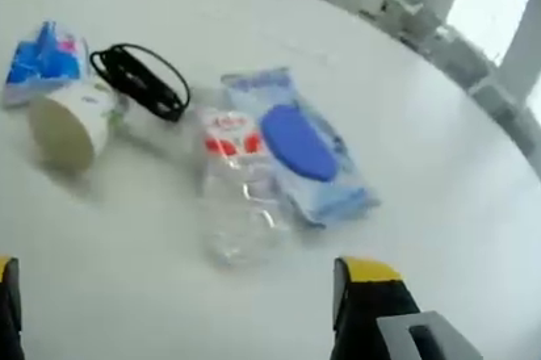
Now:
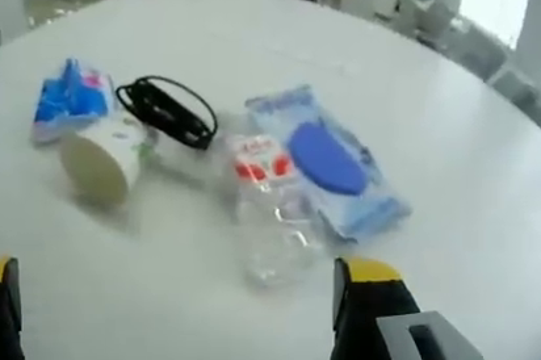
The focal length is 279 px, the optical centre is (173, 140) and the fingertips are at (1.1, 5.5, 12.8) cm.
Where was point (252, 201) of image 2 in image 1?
[221, 176]
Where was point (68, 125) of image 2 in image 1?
[39, 87]
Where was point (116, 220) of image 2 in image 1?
[80, 186]
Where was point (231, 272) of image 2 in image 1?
[195, 247]
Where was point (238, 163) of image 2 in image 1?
[208, 137]
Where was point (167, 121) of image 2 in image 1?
[139, 89]
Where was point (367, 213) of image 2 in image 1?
[336, 200]
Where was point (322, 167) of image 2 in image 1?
[294, 151]
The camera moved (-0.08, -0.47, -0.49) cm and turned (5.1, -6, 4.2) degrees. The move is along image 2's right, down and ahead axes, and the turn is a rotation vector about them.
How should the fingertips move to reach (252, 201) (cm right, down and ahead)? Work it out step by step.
Match in image 1: (221, 176)
Lens distortion: small
Corrected for the turn = (221, 176) rotated by (-5.1, 6, -4.2) degrees = (256, 198)
Shift in x = 256 - 252 = 4 px, too small to triangulate
Estimated depth: about 22.0 cm
Right of the camera: about 6.5 cm
Down from the camera: about 5.0 cm
From the fingertips = (right, down, depth) - fingertips = (6.5, 5.0, 22.0) - (1.1, 5.5, 12.8) = (5.4, -0.5, 9.2) cm
Is that point where the fingertips would close? no
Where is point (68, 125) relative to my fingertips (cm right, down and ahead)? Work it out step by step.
Match in image 1: (39, 87)
Lens distortion: too large to triangulate
Estimated depth: about 29.6 cm
Right of the camera: about -11.7 cm
Down from the camera: about -1.7 cm
From the fingertips = (right, down, depth) - fingertips = (-11.7, -1.7, 29.6) - (1.1, 5.5, 12.8) = (-12.8, -7.2, 16.8) cm
Is that point where the fingertips would close? no
